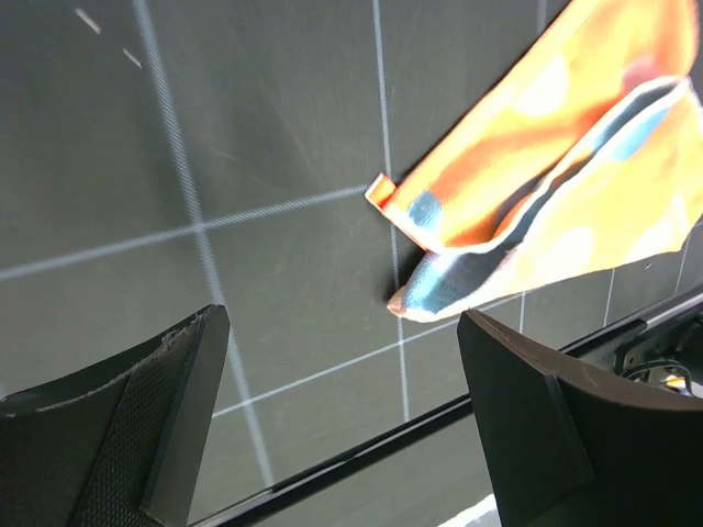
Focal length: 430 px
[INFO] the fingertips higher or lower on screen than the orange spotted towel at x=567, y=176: Lower.
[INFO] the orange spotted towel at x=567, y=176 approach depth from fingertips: 0.127 m.
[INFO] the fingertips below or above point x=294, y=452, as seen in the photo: Above.
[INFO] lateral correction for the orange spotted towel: Right.
